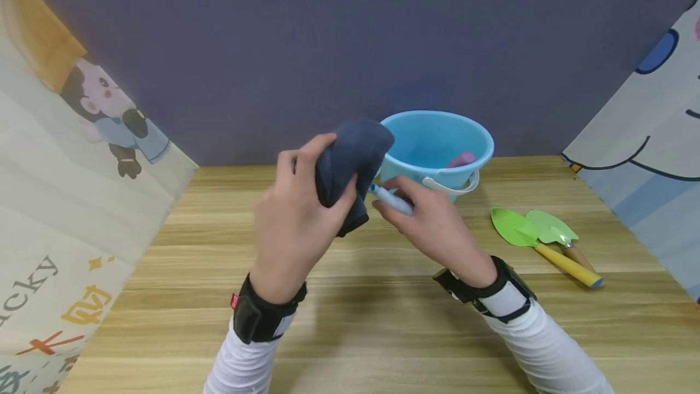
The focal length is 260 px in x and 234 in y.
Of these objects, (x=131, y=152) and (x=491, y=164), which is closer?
(x=131, y=152)

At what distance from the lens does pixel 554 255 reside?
47.2 cm

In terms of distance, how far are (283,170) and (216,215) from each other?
45.2cm

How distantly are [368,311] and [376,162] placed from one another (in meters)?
0.304

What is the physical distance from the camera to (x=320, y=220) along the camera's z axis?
23.5 cm

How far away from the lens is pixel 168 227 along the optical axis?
567 mm

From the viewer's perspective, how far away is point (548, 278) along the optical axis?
1.504 ft

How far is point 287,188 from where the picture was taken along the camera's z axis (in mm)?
229

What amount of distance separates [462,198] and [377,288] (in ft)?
1.057

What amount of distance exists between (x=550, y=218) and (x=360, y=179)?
1.618 feet

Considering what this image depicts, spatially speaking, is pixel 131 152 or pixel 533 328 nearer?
pixel 533 328

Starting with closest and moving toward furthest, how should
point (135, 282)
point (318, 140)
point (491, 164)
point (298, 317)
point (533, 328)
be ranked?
1. point (318, 140)
2. point (533, 328)
3. point (298, 317)
4. point (135, 282)
5. point (491, 164)

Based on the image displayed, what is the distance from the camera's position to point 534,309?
27.1cm

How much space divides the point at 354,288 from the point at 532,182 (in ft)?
1.716

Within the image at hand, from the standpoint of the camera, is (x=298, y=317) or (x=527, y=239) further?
(x=527, y=239)

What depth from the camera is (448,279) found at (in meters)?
0.318

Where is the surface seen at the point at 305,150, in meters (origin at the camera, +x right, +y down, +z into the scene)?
(-0.036, -0.044, 0.217)

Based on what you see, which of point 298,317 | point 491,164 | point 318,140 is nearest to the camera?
point 318,140

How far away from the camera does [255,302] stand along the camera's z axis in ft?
0.771

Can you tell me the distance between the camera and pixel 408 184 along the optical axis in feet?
0.985

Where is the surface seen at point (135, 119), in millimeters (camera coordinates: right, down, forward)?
(-436, -179, 526)

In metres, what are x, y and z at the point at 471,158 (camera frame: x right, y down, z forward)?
(0.207, -0.072, 0.425)

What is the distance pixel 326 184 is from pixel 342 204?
0.100 feet
